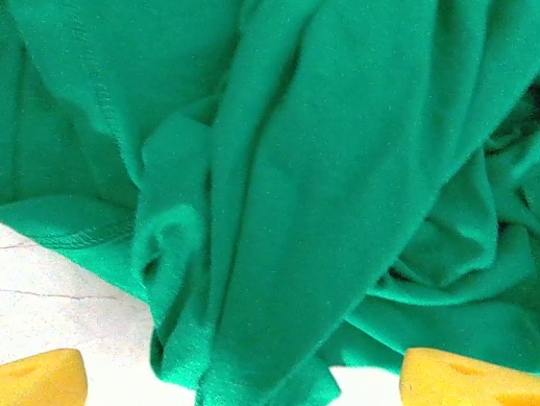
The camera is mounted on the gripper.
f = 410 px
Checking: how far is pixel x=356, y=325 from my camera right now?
I'd say 154 millimeters.
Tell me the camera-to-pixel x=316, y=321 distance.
126 millimeters from the camera.
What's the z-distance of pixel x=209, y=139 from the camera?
That's 141 millimeters.
